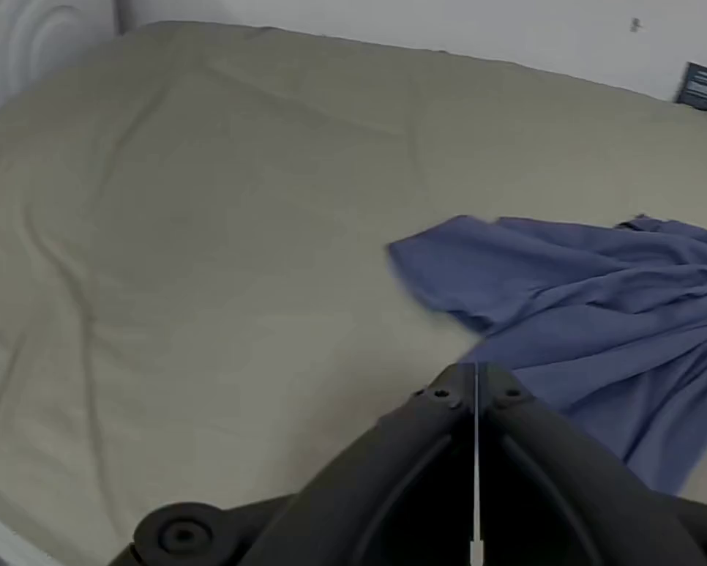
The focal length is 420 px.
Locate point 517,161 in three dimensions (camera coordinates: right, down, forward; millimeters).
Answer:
(235, -173, 549)

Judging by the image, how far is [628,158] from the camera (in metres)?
0.574

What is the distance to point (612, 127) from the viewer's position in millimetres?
656

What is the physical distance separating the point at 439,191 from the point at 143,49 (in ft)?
2.662

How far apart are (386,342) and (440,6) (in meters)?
0.984

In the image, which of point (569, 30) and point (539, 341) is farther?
point (569, 30)

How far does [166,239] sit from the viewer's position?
0.424 m

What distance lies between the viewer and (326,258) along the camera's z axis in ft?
1.354

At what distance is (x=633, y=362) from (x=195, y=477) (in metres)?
0.360

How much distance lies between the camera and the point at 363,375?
1.088ft

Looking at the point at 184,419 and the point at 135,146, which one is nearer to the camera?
the point at 184,419

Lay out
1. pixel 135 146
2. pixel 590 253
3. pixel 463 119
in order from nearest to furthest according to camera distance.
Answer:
pixel 590 253 → pixel 135 146 → pixel 463 119

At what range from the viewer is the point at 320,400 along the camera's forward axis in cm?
31.8

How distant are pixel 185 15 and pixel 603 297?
1373 mm

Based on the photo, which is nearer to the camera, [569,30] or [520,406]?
[520,406]

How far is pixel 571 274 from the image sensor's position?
15.16 inches

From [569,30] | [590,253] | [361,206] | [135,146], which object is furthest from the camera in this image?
[569,30]

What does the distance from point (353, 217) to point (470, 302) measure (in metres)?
0.163

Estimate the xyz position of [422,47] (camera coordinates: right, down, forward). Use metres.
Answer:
(0.168, -0.651, 1.018)

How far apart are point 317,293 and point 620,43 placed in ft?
3.681

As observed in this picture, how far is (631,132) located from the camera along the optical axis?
2.140 feet

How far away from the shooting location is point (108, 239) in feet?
1.374

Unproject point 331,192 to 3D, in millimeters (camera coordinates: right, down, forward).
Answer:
(-27, -103, 483)
